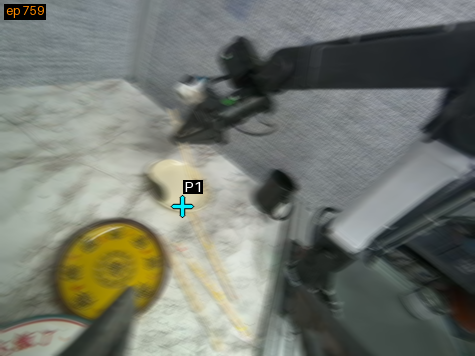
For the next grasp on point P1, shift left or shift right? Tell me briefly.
Left, I think.

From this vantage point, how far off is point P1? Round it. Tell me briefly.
43 centimetres or so.

